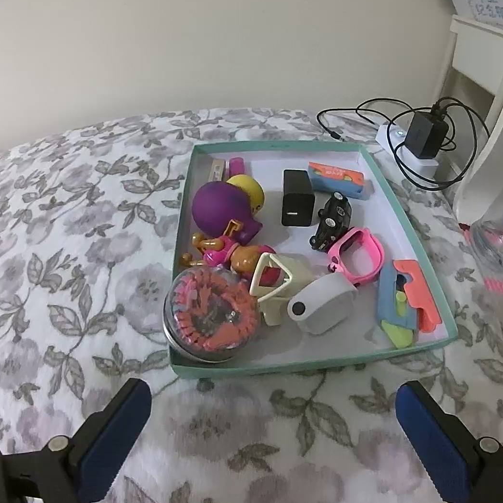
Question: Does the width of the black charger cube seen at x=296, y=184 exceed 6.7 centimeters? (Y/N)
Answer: N

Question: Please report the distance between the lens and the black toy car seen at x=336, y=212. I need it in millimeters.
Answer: 269 millimeters

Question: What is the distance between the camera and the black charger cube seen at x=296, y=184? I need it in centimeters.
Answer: 27.5 centimeters

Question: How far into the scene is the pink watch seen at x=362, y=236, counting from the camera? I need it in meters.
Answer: 0.280 meters

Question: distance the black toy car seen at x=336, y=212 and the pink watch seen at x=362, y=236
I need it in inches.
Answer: 1.5 inches

